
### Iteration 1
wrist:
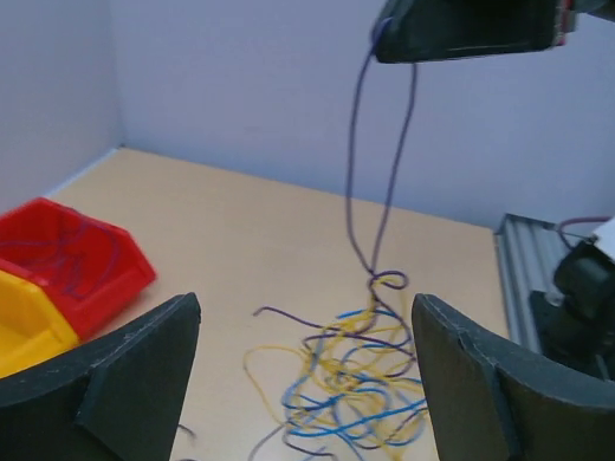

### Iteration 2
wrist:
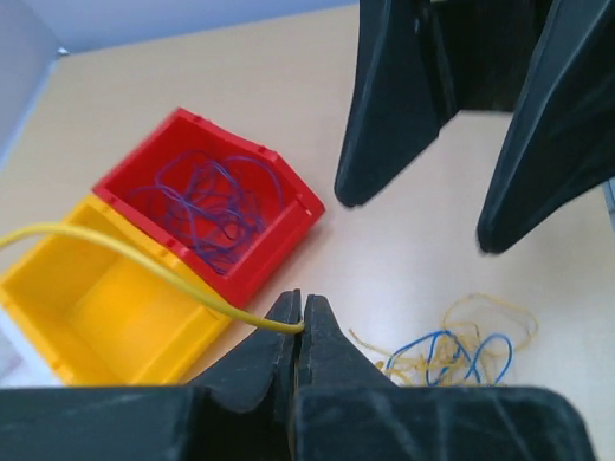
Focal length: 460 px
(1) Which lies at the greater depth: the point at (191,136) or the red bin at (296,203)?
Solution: The point at (191,136)
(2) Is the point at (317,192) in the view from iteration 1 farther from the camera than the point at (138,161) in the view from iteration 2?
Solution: Yes
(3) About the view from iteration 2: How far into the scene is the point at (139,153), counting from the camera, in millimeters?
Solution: Approximately 451 mm
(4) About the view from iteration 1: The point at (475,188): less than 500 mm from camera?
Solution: No
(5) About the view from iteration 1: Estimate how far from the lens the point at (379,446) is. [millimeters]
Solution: Approximately 438 mm
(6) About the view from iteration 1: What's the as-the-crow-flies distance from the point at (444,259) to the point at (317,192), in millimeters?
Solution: Approximately 256 mm
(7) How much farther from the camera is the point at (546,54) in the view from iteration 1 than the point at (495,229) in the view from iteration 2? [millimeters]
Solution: 548 mm
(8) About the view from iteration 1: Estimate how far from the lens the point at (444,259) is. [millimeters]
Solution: Approximately 715 mm
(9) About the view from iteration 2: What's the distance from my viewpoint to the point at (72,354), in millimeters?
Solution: Approximately 373 mm
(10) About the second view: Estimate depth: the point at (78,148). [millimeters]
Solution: Approximately 611 mm
